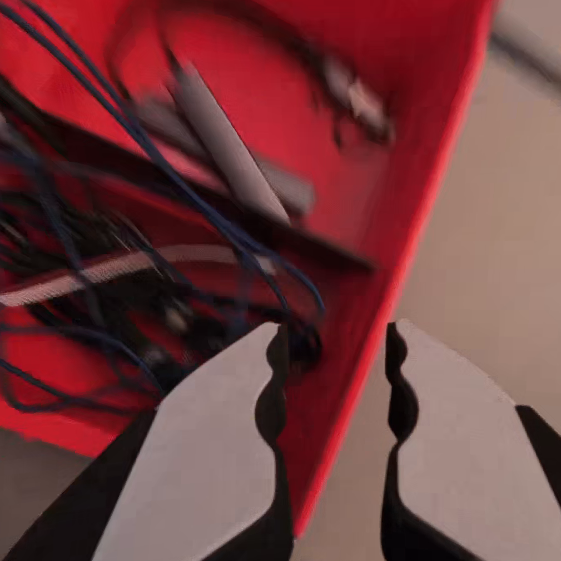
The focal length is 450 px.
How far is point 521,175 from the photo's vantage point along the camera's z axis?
1.061 feet

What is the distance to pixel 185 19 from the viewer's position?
1.080 ft

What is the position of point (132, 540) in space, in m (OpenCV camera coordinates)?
(-0.022, 0.040, 0.066)

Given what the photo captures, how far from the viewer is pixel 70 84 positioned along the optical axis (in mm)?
298

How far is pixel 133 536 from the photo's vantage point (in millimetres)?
67

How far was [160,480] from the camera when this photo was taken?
7.6 centimetres

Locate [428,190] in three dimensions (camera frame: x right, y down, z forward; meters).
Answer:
(0.071, -0.040, 0.212)

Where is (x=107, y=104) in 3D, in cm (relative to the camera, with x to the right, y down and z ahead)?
(-7.9, -7.9, 24.7)

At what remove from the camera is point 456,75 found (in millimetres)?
235

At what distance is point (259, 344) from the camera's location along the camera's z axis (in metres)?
0.116

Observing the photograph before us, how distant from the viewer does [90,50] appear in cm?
30.5

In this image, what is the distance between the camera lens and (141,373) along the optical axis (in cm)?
28.1

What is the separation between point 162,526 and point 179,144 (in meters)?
0.274
